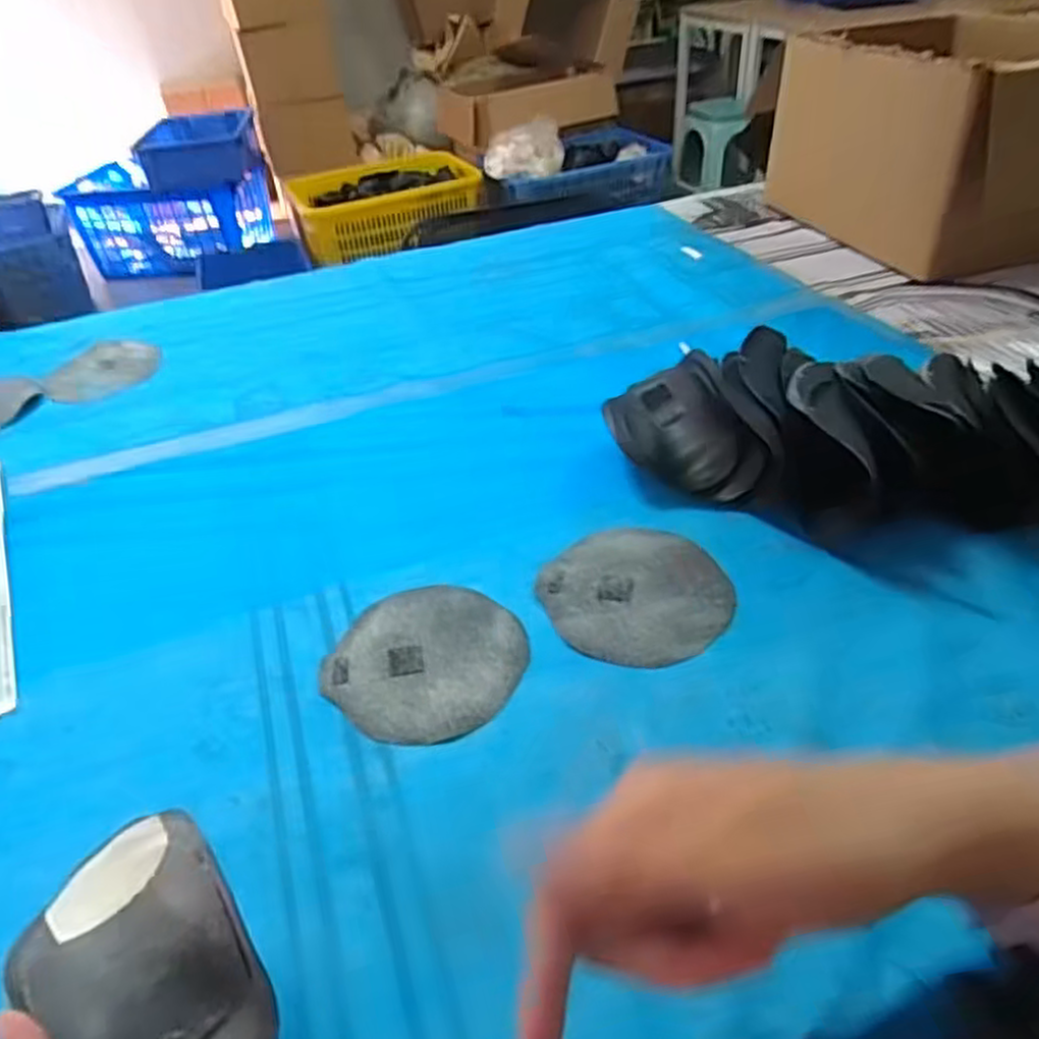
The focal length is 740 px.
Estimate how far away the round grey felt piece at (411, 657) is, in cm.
57.4
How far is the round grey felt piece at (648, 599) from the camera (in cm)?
60.5
